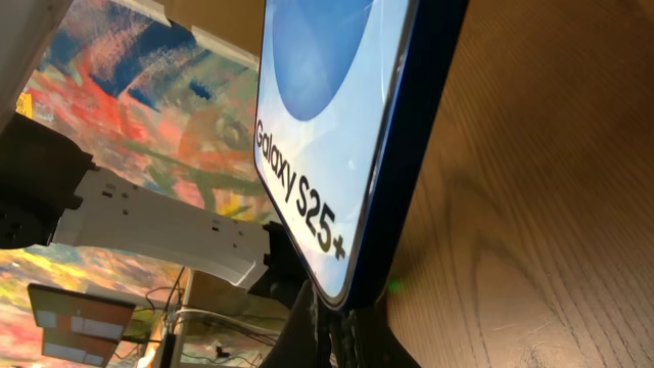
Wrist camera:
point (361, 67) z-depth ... 2.0 in
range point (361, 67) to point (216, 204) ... 48.5 in
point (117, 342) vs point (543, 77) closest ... point (543, 77)
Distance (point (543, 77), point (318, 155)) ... 14.5 in
